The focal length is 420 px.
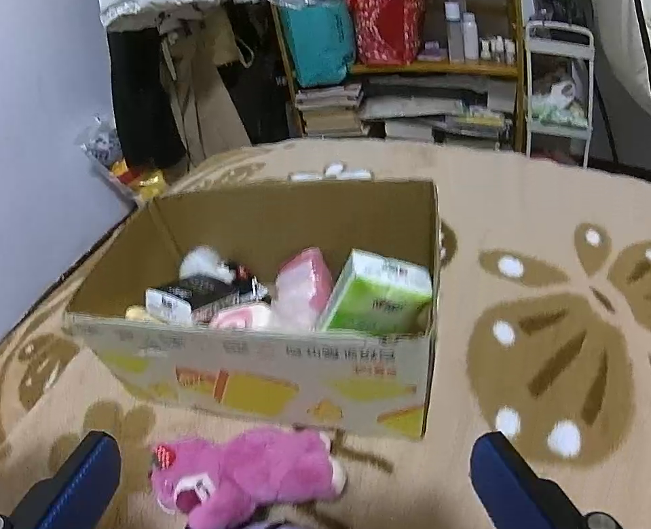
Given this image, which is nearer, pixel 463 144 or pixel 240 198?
pixel 240 198

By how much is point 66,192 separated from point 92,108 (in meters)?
0.292

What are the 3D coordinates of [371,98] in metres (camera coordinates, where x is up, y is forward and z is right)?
(0.509, 1.206, 0.145)

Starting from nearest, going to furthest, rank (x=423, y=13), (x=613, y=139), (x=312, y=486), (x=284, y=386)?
(x=312, y=486) < (x=284, y=386) < (x=423, y=13) < (x=613, y=139)

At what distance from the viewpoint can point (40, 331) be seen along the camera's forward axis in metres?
0.408

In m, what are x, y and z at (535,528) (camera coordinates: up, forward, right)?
(-0.052, 0.065, 0.045)

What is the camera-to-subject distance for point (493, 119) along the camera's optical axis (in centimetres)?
112.4

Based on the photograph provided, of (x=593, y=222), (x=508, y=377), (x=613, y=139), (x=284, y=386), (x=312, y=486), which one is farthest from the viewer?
(x=613, y=139)

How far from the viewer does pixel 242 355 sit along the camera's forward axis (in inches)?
8.93

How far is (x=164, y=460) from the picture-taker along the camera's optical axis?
0.212 metres

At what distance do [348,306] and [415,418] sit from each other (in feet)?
0.265

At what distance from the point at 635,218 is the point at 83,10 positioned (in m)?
1.522

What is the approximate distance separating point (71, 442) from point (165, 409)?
93 mm

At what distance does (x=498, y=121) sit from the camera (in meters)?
1.119

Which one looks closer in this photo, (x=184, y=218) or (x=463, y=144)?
(x=184, y=218)

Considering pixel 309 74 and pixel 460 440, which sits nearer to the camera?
pixel 460 440

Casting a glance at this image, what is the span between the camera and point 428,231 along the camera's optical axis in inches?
12.48

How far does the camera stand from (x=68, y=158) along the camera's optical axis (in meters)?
1.118

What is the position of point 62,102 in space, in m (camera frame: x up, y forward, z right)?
(0.534, 1.051, -0.801)

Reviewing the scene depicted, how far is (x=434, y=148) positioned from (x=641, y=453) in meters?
0.498

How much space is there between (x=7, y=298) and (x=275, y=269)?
109.3cm

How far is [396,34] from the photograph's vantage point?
1035 millimetres

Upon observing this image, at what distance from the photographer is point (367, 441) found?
0.867 feet
